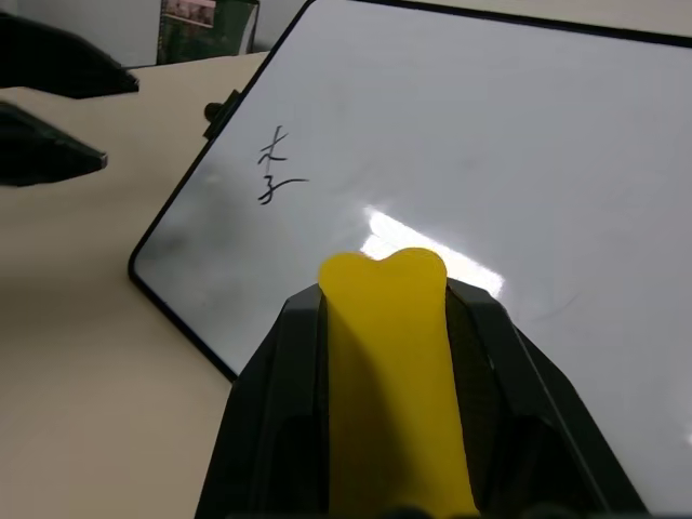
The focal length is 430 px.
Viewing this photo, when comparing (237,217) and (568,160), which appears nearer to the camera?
(568,160)

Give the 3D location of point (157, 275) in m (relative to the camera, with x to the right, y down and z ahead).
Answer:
(-0.097, 0.008, 0.226)

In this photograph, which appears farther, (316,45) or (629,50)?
(316,45)

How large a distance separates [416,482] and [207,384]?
136 millimetres

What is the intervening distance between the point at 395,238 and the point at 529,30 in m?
0.11

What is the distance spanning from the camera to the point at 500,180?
0.17 metres

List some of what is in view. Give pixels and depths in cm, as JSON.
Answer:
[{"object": "drawings", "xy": [277, 165], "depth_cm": 21.5}, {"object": "eraser", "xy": [389, 357], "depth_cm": 8.7}]

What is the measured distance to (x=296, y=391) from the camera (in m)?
0.06

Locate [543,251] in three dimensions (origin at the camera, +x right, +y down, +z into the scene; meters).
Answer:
(0.072, -0.003, 0.150)

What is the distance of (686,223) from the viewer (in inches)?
5.34

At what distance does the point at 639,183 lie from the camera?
0.14 meters

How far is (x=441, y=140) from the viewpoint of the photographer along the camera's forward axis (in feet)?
0.59

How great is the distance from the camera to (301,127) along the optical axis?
0.713 ft

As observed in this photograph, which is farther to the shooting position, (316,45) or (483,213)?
(316,45)

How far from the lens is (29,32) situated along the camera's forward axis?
0.612ft

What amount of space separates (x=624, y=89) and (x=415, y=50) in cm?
9.1

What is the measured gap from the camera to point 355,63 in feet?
0.71

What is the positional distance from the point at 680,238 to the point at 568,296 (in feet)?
0.13
